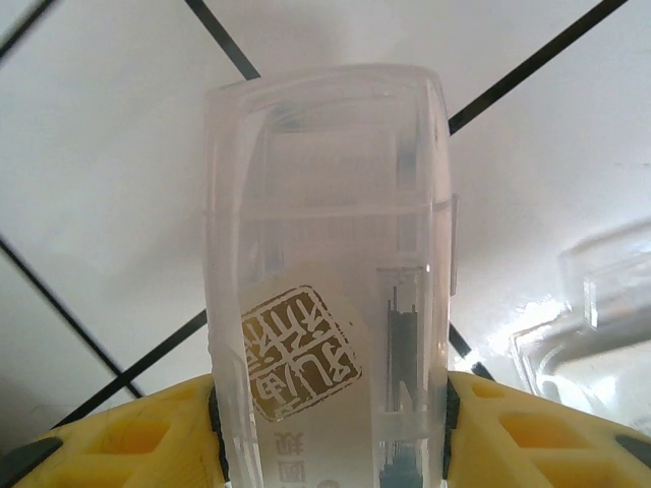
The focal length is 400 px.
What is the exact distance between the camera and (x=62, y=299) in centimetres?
13.5

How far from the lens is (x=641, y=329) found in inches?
4.59

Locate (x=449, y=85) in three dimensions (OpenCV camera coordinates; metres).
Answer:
(0.034, -0.045, 0.110)

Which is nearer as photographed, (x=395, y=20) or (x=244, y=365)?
(x=244, y=365)

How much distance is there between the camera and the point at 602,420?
0.221 feet

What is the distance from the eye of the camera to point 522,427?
71 mm

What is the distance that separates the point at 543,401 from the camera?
0.074 meters

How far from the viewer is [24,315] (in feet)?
0.451

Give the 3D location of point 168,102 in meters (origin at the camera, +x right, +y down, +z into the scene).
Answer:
(-0.046, -0.043, 0.118)

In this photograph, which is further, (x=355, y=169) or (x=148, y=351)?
(x=148, y=351)

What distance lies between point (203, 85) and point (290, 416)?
0.093m

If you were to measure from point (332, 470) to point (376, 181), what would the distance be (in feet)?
0.196

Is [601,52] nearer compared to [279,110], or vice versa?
[279,110]

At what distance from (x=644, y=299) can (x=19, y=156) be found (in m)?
0.196

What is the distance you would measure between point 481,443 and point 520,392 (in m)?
0.018

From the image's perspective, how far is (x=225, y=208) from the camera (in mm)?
85

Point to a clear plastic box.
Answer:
(326, 254)

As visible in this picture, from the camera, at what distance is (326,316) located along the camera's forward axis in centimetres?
8.1
